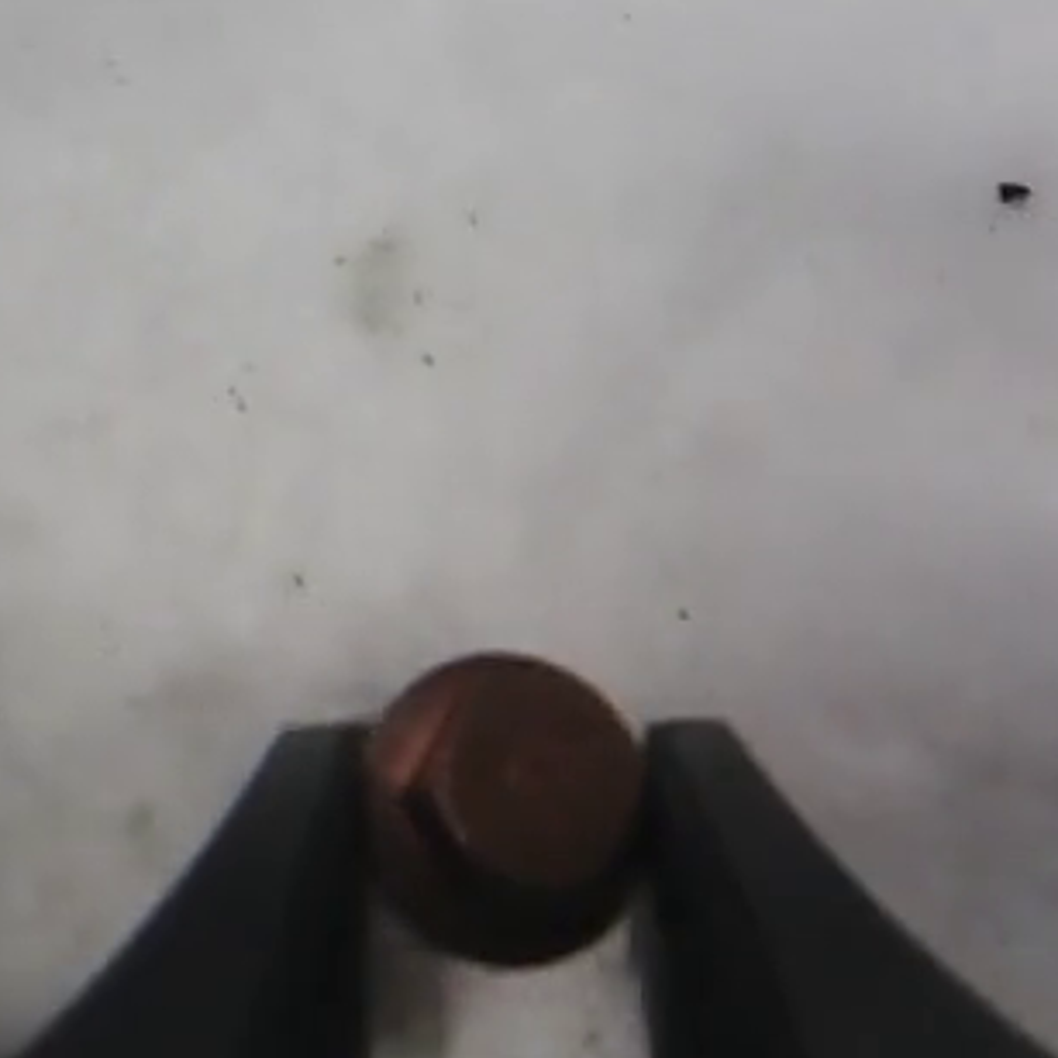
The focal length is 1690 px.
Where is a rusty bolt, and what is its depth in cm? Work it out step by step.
Pixel: (504, 763)
Edges: (506, 656), (506, 963)
Size in pixels = 963 - 656 = 307 px
True size ≈ 1.9 cm
Distance = focal length × true size / size in pixels = 1690 × 1.9 / 307 = 10.5 cm
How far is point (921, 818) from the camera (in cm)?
22.8
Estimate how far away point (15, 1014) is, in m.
0.229
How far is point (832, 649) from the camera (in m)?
0.229
